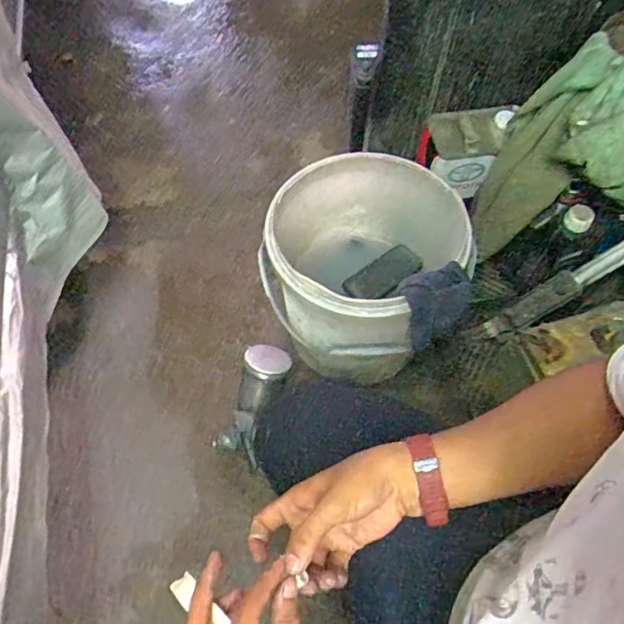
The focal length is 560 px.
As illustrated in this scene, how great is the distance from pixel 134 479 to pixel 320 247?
1.639ft

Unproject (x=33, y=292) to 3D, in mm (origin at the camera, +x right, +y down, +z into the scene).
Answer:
(-431, -30, 863)

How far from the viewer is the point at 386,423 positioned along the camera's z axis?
0.980 meters

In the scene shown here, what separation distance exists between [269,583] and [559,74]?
2.539 feet

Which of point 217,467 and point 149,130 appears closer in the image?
point 217,467

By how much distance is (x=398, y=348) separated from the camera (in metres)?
0.818

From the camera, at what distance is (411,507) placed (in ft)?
1.594

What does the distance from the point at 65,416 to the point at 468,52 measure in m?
0.886

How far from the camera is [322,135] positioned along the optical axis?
4.012ft

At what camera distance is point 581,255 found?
89.1 cm

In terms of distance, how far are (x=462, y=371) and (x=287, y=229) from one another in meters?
0.396

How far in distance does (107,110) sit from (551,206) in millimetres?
1114

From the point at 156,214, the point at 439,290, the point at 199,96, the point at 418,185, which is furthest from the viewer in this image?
the point at 199,96

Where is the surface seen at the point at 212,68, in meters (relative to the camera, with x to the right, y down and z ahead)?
(-0.253, -0.617, 1.413)

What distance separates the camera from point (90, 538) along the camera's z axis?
850 mm

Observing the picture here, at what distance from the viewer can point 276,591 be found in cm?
42.7

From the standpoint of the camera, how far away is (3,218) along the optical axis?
0.814 m

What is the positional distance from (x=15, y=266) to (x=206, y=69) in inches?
32.25

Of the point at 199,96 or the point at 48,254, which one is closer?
the point at 48,254

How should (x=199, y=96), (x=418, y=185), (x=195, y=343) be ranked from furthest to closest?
(x=199, y=96) > (x=195, y=343) > (x=418, y=185)

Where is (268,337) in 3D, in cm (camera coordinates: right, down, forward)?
(-8.4, 5.0, 107.0)

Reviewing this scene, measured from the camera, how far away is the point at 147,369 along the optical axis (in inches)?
39.07

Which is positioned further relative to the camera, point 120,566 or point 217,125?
point 217,125
